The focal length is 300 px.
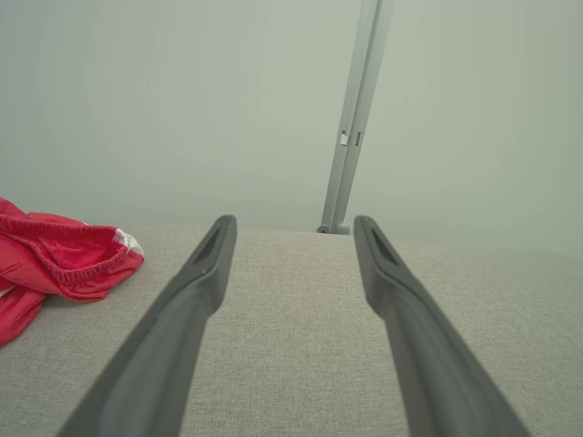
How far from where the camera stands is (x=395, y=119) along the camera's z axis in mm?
747

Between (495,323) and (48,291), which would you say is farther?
(495,323)

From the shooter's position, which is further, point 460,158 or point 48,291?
point 460,158

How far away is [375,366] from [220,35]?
2.234ft

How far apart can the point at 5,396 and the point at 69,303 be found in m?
0.10

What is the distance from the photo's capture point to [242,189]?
782 mm

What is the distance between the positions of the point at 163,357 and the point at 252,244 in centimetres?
38.9

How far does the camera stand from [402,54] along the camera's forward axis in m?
0.68

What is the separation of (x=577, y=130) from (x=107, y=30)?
3.943 ft

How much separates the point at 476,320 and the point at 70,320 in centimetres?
43.4

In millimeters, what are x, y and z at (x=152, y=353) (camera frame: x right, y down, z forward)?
(-27, 27, 58)

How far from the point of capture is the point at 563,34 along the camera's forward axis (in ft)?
2.23

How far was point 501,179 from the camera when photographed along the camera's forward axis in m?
0.84

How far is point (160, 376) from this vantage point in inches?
2.26

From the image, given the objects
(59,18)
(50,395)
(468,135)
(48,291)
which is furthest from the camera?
(468,135)

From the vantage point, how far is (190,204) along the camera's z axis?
78.8 cm

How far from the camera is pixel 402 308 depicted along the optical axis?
2.91 inches

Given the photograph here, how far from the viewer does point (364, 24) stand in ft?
2.12

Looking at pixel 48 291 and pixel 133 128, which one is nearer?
pixel 48 291

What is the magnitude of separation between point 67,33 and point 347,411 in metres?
0.84

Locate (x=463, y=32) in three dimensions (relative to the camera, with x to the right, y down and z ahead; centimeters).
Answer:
(40.0, -43.4, 66.9)

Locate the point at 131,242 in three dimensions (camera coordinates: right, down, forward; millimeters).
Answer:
(-186, 28, 343)

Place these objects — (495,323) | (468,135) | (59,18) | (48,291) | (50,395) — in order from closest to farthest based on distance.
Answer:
(50,395)
(48,291)
(495,323)
(59,18)
(468,135)
